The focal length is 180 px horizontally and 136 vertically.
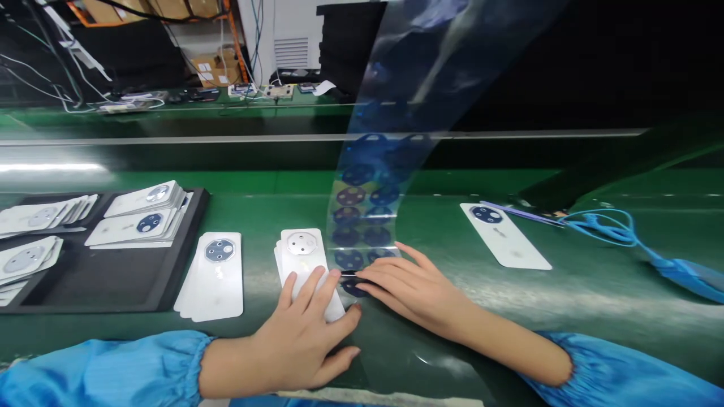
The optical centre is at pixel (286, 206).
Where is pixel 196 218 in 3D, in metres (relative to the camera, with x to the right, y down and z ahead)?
(-0.181, 0.032, 0.363)

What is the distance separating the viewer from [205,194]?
413 mm

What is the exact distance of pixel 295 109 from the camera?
78.1cm

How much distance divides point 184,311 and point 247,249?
0.145m

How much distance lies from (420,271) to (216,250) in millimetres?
314

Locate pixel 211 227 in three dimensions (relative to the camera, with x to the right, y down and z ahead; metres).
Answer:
(-0.154, 0.056, 0.369)

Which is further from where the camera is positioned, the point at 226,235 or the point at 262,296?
the point at 226,235

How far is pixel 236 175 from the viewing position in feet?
1.822

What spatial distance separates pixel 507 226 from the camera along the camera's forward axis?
348 millimetres

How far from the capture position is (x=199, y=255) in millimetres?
326

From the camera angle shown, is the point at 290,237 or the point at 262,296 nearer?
the point at 262,296

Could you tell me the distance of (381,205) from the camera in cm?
31.6

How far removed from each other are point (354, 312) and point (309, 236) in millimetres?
156

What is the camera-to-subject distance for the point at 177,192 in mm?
373

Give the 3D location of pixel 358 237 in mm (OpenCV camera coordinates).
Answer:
(133, 74, 332)

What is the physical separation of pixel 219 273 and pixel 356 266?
233mm

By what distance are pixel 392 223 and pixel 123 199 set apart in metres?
0.567

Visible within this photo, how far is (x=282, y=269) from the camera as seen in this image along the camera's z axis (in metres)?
0.301

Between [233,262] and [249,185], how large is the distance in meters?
0.261

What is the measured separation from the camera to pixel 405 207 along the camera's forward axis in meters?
0.385
